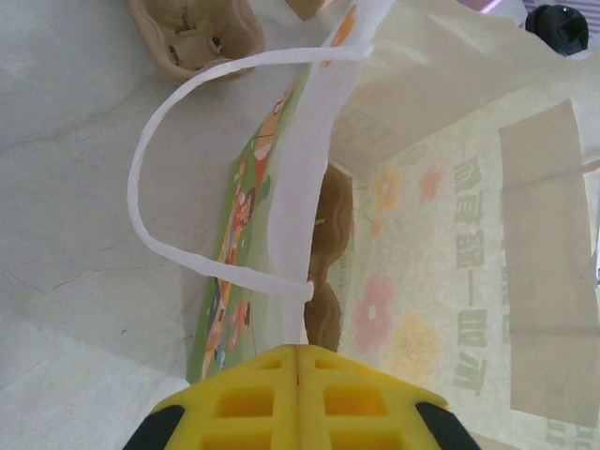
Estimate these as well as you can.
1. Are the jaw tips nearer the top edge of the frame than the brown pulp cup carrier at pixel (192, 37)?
no
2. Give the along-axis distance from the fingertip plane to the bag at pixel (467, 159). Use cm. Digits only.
17.3
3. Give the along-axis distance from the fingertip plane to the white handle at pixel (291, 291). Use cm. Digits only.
1.4
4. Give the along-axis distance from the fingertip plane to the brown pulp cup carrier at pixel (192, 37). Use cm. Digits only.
34.0
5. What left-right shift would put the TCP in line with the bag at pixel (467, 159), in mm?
116 right
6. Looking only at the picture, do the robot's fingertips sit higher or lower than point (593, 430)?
higher
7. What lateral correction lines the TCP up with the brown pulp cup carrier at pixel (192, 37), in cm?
10.1 left
